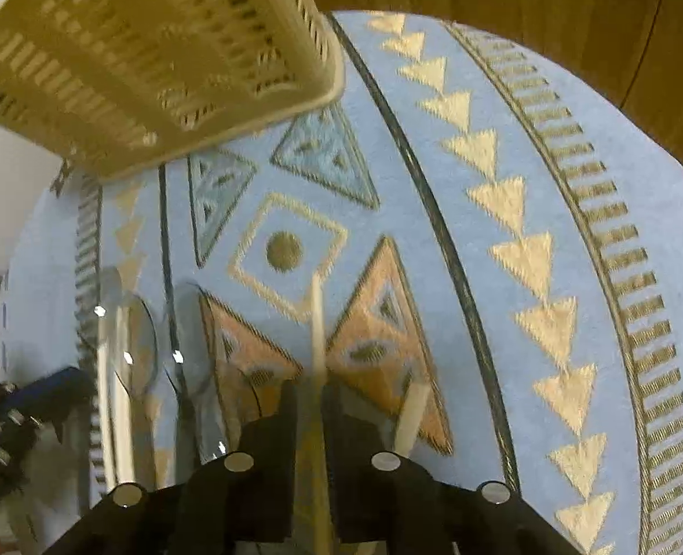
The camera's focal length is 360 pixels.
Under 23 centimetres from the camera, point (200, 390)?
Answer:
yes
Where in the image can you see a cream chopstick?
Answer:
(318, 325)
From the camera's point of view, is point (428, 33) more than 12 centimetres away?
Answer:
yes
